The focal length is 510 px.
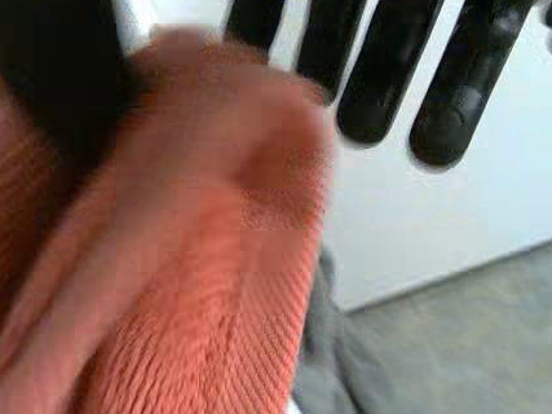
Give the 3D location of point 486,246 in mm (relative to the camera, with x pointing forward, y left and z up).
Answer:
(755, -311, -57)

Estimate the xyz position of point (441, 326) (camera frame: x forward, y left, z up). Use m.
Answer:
(0.717, -0.229, -0.164)

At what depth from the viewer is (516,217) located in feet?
2.385

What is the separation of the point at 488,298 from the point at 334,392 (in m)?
0.314

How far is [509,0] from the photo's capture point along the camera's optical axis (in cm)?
10.6

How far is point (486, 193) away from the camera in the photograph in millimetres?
697

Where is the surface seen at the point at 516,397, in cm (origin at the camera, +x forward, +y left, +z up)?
(61.4, -28.3, -22.3)

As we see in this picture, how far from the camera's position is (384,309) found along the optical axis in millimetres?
775

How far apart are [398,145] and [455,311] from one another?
10.19 inches

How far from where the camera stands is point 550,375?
616 mm

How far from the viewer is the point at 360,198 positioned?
68.2 cm

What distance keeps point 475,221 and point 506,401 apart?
23.6 centimetres

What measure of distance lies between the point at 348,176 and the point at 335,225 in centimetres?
8.1

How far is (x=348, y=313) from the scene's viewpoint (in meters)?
0.796

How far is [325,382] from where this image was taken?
19.41 inches

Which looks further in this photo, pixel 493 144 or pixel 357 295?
pixel 357 295

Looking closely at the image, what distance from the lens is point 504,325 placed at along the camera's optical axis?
2.240 ft

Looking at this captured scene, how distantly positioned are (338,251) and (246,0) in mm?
623

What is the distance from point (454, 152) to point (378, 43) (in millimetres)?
33
